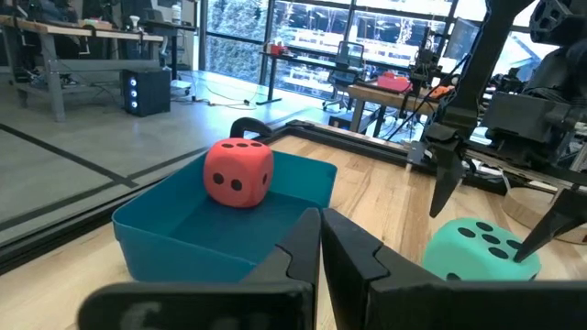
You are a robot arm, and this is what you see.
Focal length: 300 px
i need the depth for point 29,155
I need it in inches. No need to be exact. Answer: 85 inches from the camera.
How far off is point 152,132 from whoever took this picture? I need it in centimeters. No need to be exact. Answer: That's 297 centimeters.
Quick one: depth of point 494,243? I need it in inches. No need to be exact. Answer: Looks like 12 inches.
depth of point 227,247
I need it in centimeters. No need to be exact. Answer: Roughly 35 centimeters from the viewpoint.
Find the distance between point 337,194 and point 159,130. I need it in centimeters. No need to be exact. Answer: Looks like 294 centimeters.
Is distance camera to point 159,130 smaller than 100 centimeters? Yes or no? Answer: no
